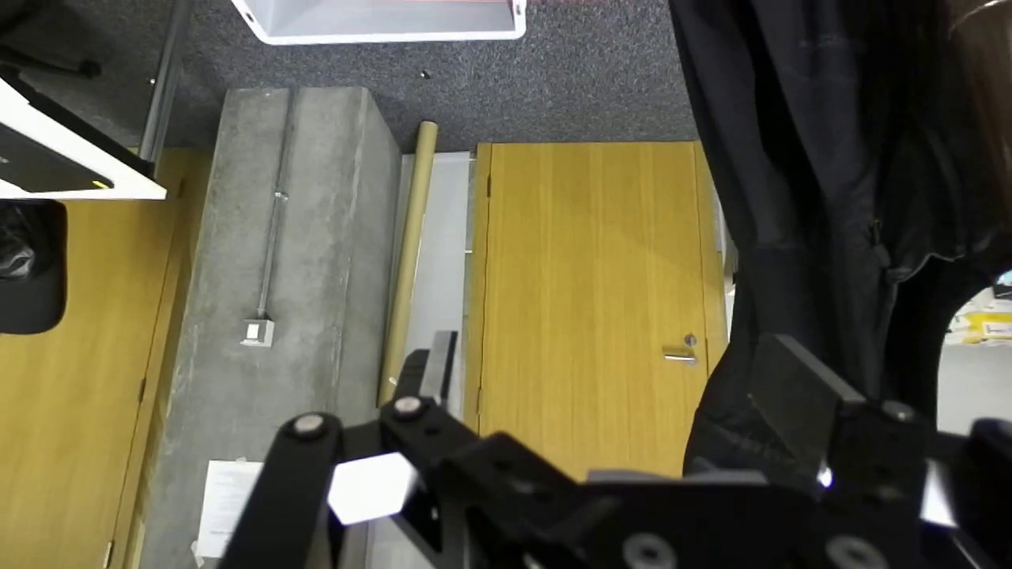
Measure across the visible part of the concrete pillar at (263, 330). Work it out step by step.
Real span ≈ 73.4 cm
Opposite edges: (183, 315), (380, 353)
Apparent span = sqrt((380 - 183)^2 + (353 - 315)^2) = 201 px
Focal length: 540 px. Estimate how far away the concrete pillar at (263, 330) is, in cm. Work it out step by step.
Distance = focal length * real span / apparent span = 540 * 73.4 / 201 = 197.2 cm
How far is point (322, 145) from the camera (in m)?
2.07
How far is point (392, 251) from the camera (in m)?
2.46
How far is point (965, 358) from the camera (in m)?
2.13
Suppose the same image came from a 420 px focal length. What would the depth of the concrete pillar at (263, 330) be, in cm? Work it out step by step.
Distance = focal length * real span / apparent span = 420 * 73.4 / 201 = 153.4 cm
